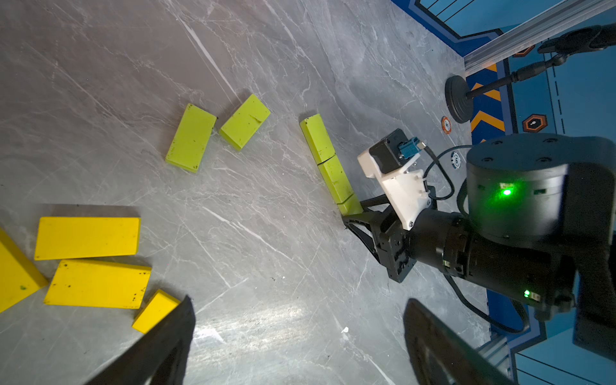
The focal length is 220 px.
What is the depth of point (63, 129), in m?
0.180
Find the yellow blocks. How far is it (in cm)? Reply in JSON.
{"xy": [86, 238], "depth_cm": 17.0}
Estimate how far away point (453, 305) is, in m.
0.451
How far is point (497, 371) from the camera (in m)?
0.061
